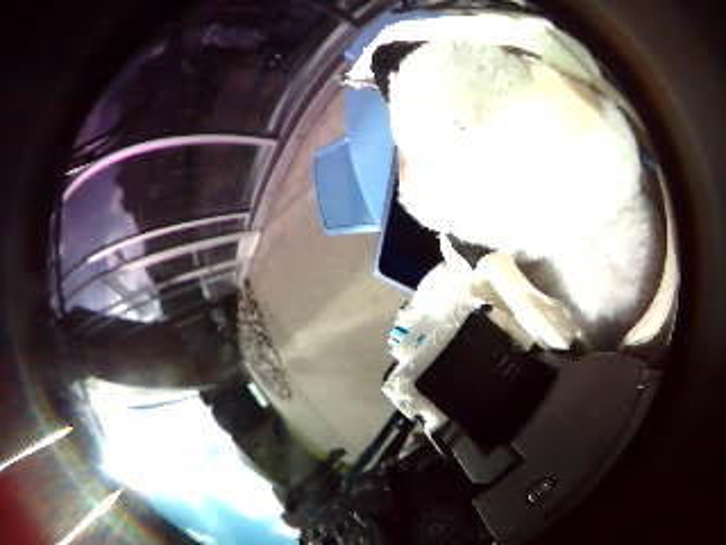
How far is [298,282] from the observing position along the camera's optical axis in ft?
6.77

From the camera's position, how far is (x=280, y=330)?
3.01m

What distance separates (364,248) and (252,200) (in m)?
1.59

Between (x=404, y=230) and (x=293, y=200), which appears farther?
(x=293, y=200)

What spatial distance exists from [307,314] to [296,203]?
4.542ft

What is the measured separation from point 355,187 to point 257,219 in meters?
2.02

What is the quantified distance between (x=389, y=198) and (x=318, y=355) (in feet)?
8.56

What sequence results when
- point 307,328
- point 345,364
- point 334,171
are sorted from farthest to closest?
point 307,328
point 345,364
point 334,171

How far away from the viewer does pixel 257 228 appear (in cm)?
229.1

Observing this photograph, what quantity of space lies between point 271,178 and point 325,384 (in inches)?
124.12

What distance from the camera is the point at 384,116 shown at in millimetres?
275

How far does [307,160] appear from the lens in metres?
1.39

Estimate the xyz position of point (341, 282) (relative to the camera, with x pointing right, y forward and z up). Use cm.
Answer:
(-18.6, 158.8, -13.6)

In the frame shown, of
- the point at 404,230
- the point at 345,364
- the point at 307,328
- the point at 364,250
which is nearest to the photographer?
the point at 404,230

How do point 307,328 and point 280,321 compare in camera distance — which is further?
point 280,321

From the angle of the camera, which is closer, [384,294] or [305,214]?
[384,294]

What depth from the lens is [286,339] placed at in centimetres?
294.0

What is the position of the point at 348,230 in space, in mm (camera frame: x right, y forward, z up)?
(-63, 809, 180)

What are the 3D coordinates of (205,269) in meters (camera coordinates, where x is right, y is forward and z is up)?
(-2.788, 2.383, -0.017)

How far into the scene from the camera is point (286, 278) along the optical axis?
222.9 cm

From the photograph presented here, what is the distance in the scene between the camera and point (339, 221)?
827 millimetres

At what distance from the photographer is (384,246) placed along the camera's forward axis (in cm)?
27.2

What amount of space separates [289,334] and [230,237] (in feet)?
6.18
